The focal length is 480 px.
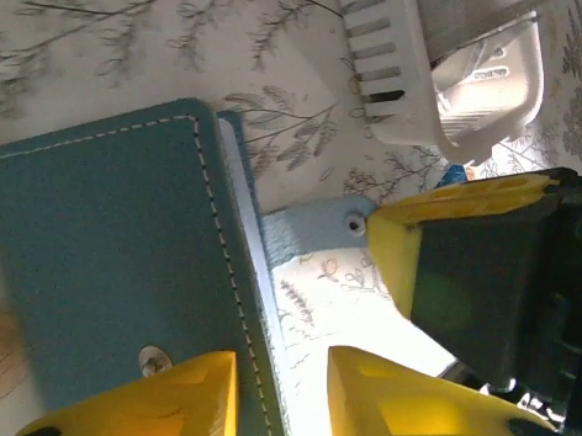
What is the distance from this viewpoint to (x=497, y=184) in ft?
0.549

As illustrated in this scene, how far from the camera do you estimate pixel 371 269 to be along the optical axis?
22.7 cm

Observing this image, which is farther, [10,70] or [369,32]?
[369,32]

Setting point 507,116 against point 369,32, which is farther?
point 507,116

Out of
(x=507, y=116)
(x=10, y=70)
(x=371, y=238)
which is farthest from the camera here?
(x=507, y=116)

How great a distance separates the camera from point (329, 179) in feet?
0.675

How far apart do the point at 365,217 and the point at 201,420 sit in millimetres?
125

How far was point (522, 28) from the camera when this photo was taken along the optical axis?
22.9 cm

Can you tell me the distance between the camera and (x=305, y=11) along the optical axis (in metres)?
0.192

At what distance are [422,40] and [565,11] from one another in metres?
0.264

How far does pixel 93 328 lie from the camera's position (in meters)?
0.112

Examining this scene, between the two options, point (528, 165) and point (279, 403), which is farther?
point (528, 165)

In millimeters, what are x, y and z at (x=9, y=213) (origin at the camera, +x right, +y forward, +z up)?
(-69, 115, 1)

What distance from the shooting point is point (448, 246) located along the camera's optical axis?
0.145 metres

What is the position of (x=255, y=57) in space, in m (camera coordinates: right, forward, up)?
(-0.013, 0.177, 0.060)

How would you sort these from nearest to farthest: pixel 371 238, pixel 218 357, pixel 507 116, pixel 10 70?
pixel 218 357, pixel 10 70, pixel 371 238, pixel 507 116

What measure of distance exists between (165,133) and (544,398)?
13.3 centimetres

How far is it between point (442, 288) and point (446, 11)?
97 mm

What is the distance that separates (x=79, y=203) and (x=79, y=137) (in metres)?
0.015

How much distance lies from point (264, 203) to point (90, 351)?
0.286 feet

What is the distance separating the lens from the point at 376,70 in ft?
0.654

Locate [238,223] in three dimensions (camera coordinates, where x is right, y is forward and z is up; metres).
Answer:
(-0.010, 0.087, -0.001)

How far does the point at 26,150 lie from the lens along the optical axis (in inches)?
4.26
